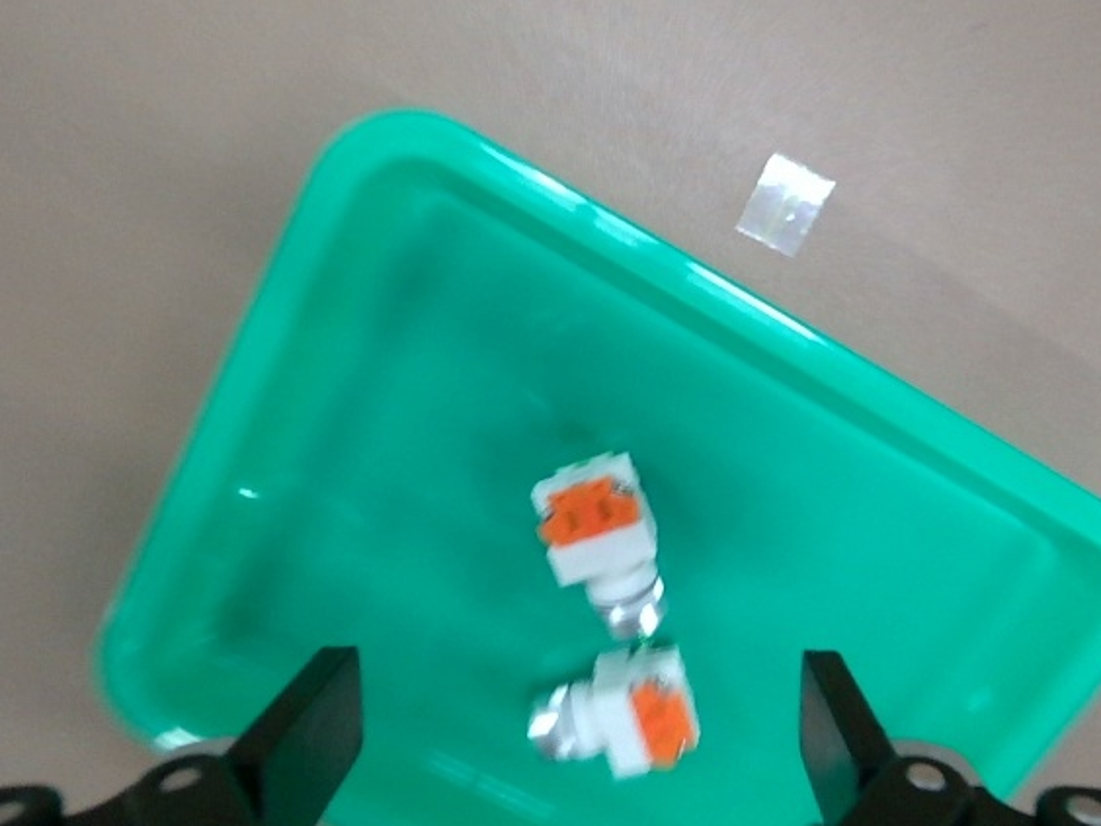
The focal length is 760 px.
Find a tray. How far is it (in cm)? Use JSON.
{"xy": [295, 295], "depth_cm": 24.9}
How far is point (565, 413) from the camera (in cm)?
28.5
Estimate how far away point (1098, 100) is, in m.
0.252
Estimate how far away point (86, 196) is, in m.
0.267
